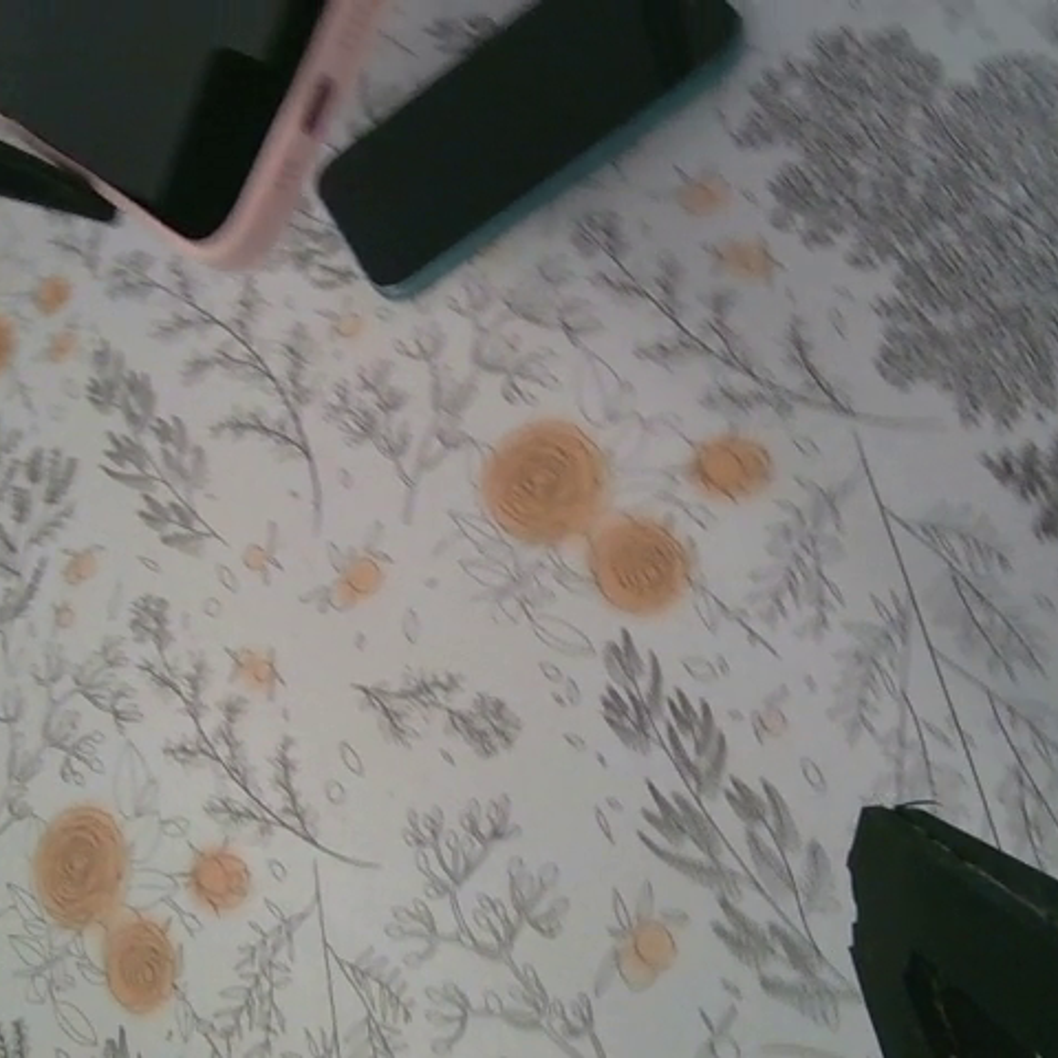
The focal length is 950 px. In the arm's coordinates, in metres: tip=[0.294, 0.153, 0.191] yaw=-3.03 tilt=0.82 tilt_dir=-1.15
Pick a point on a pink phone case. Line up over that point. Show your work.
Pink phone case: at (243, 236)
Spot straight below the gripper: (632, 866)
Gap right in the picture: about -0.049 m
Gap up in the picture: about 0.117 m
Picture right, in the arm's axes = (cos(yaw), sin(yaw)) = (cos(-3.03), sin(-3.03)) = (-0.994, -0.111)
Picture up, in the arm's axes = (-sin(yaw), cos(yaw)) = (0.111, -0.994)
Move = gap right * picture right + gap up * picture up = -0.049 * (-0.994, -0.111) + 0.117 * (0.111, -0.994) = (0.062, -0.111) m
Goal = tip + move = (0.294, 0.153) + (0.062, -0.111) = (0.356, 0.042) m
Length of the move = sqrt(0.062^2 + (-0.111)^2) = 0.127 m
Lined up to begin with (within 0.02 m)? 0.127 >= 0.02, so no
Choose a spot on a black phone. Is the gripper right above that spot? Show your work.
Black phone: at (587, 67)
Spot straight below the gripper: (632, 866)
Gap right in the picture: about 0.008 m (measured parallel to the ground, though from here the point appears left of the landing spot)
Gap up in the picture: about 0.258 m
Picture right, in the arm's axes = (cos(yaw), sin(yaw)) = (cos(-3.03), sin(-3.03)) = (-0.994, -0.111)
Picture up, in the arm's axes = (-sin(yaw), cos(yaw)) = (0.111, -0.994)
Move = gap right * picture right + gap up * picture up = 0.008 * (-0.994, -0.111) + 0.258 * (0.111, -0.994) = (0.021, -0.257) m
Goal = tip + move = (0.294, 0.153) + (0.021, -0.257) = (0.315, -0.104) m
Length of the move = sqrt(0.021^2 + (-0.257)^2) = 0.258 m
Lined up (within 0.02 m)? 0.258 >= 0.02, so no
